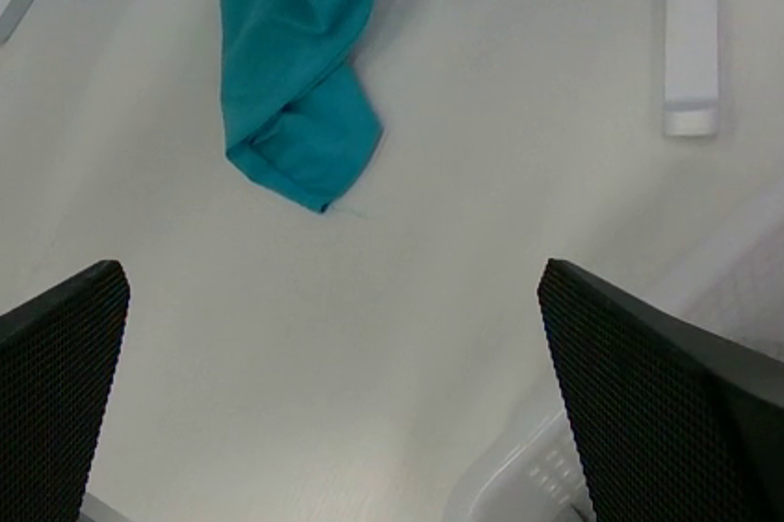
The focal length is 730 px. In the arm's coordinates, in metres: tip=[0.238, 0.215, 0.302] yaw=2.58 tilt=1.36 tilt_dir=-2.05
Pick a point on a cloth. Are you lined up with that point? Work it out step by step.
Cloth: pixel (288, 123)
Going straight down, the gripper lands at: (527, 447)
Gap right in the picture: about -0.130 m
Gap up in the picture: about 0.216 m
Picture right, in the arm's axes = (cos(yaw), sin(yaw)) = (cos(2.58), sin(2.58)) = (-0.846, 0.533)
Picture up, in the arm's axes = (-sin(yaw), cos(yaw)) = (-0.533, -0.846)
Move = gap right * picture right + gap up * picture up = -0.130 * (-0.846, 0.533) + 0.216 * (-0.533, -0.846) = (-0.005, -0.252) m
New position = tip + move = (0.238, 0.215) + (-0.005, -0.252) = (0.233, -0.037) m
Distance to move = sqrt((-0.005)^2 + (-0.252)^2) = 0.252 m
Lined up (within 0.02 m)? 0.252 >= 0.02, so no
